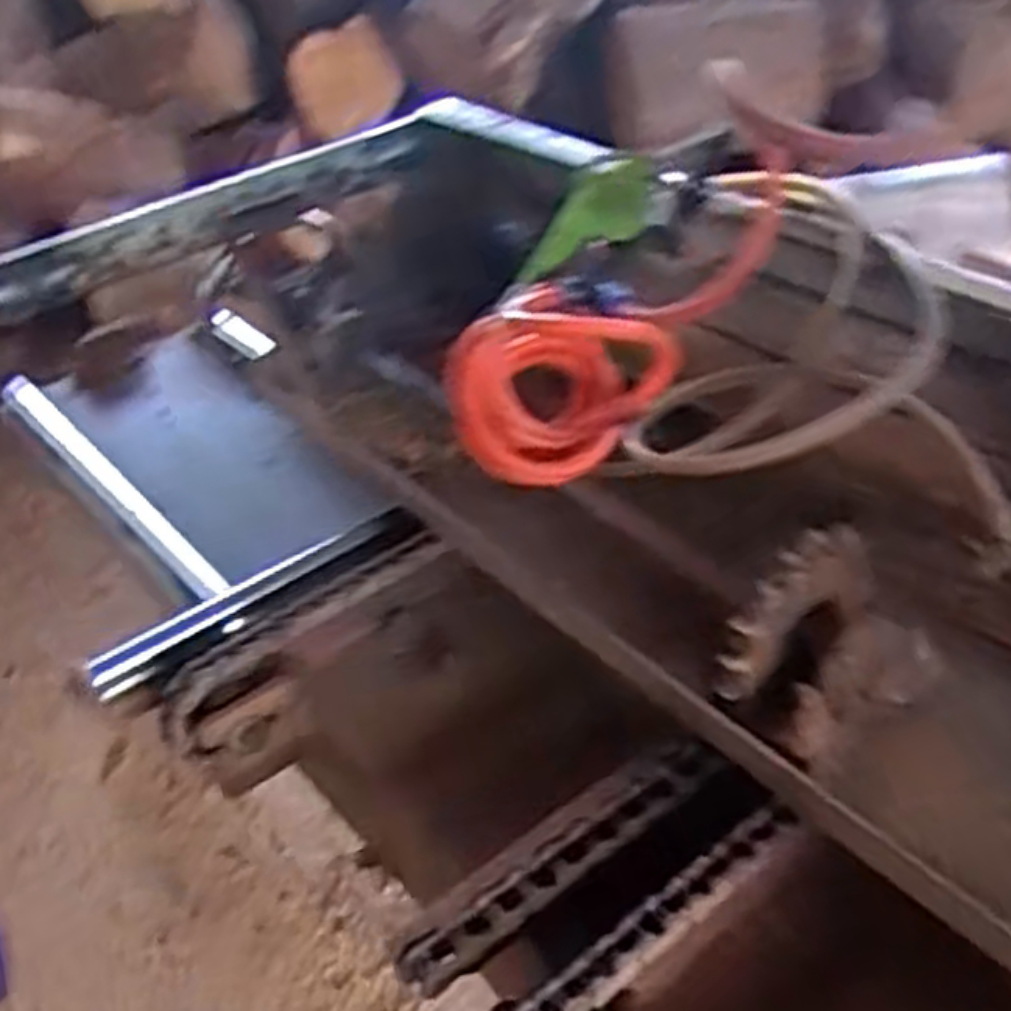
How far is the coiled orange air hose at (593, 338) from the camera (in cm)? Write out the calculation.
Edges: (448, 408), (781, 221)
Physical size ≈ 24.3 cm
Size in the image = √((781 - 448)² + (408 - 221)²) = 382 px
Focal length ≈ 1100 px
Depth = focal length × physical size / size in the image = 1100 × 24.3 / 382 = 70.0 cm
